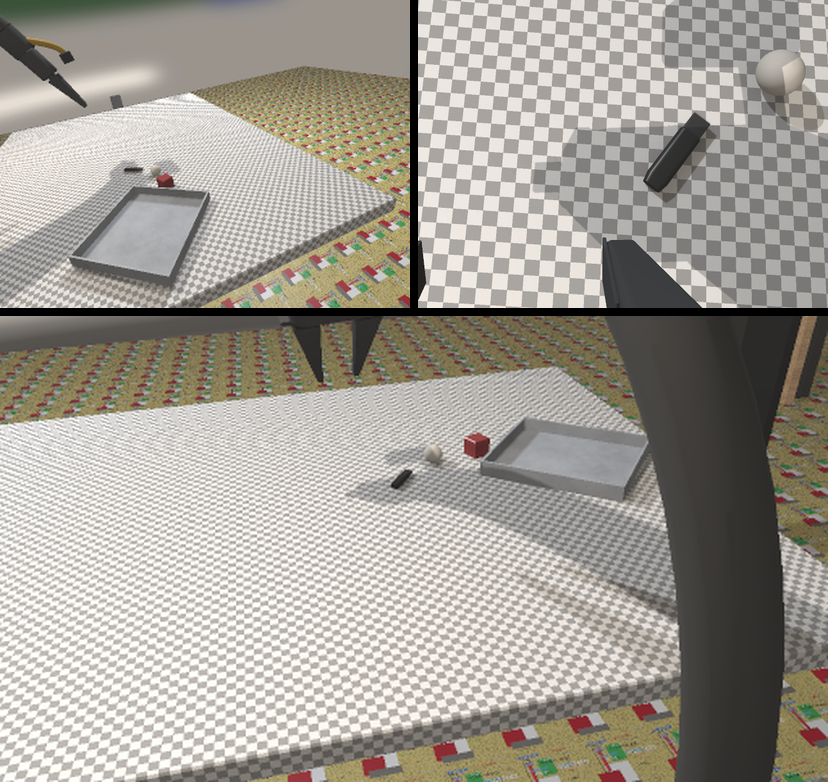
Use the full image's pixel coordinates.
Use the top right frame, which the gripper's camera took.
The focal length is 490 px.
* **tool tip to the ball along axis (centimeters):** 19.5
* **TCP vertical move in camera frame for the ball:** up
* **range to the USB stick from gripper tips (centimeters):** 20.6
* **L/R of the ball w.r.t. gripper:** right
